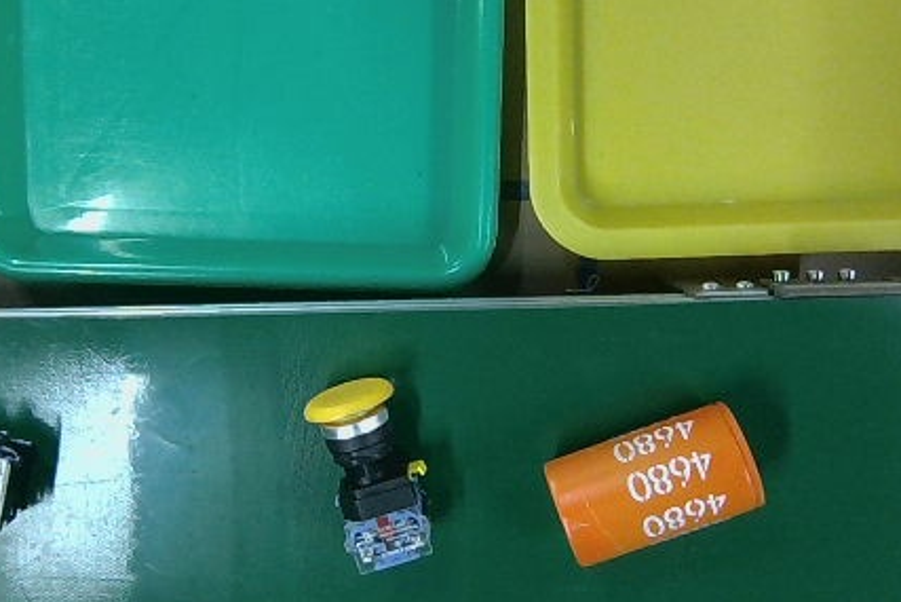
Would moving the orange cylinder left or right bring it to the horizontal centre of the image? left
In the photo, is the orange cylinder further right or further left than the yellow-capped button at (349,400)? right
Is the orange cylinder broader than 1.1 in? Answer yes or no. yes
